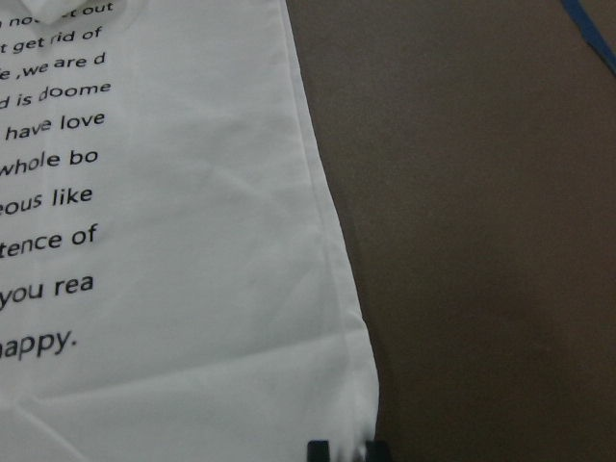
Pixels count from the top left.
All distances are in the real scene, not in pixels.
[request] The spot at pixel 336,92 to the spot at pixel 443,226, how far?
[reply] About 9.0 cm.
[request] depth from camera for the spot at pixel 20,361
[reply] About 17.3 cm.
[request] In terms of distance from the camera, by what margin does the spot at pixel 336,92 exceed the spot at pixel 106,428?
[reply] About 6.9 cm.
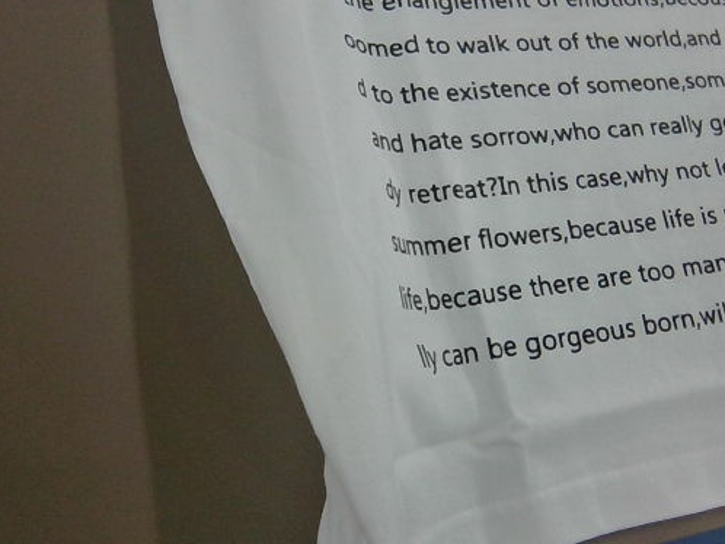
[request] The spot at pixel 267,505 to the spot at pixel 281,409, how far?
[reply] About 3.4 cm.
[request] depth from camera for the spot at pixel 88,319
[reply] About 24.6 cm.
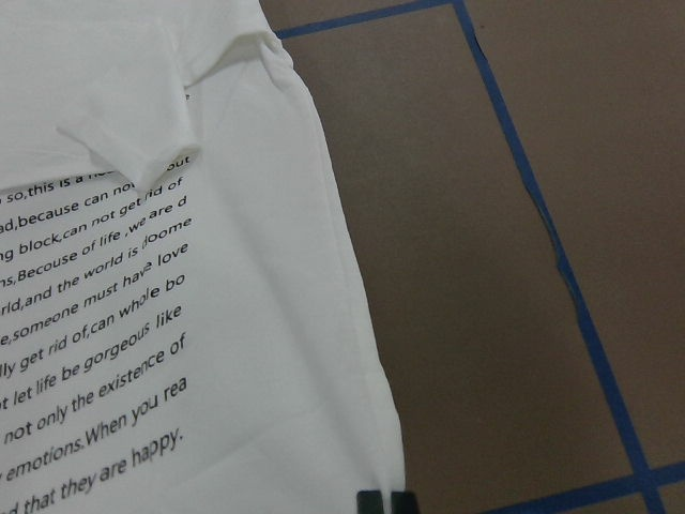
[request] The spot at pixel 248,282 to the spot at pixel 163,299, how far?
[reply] About 6.1 cm.
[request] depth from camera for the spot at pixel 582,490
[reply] About 29.2 cm.
